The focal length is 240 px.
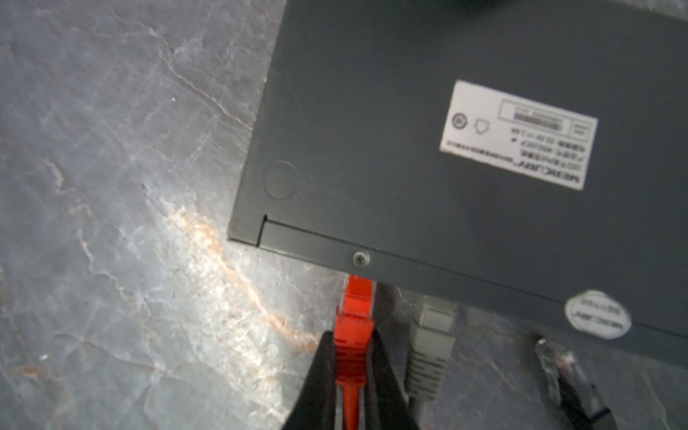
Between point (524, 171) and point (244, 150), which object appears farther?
point (244, 150)

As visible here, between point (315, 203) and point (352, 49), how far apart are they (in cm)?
5.0

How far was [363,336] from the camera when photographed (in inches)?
3.24

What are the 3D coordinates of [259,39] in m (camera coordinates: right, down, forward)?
(-0.037, -0.066, 0.102)

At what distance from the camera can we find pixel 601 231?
0.08 metres

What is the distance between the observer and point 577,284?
7.7cm

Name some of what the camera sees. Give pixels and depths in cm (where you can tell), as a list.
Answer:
- grey plug (434, 324)
- switch (391, 129): 8.0 cm
- red plug (356, 298)

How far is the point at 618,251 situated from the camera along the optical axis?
0.253 feet

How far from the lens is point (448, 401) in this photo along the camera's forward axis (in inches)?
3.84

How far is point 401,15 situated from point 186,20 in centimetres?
9.0

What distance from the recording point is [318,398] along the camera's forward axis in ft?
0.21

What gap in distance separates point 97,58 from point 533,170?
6.89 inches

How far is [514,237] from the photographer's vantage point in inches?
3.05

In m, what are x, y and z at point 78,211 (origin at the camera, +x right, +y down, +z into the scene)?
(-0.112, 0.002, 0.101)

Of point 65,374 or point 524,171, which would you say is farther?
point 65,374

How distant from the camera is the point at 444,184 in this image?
0.259ft

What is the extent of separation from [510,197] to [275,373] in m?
0.11

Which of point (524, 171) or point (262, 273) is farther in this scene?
point (262, 273)
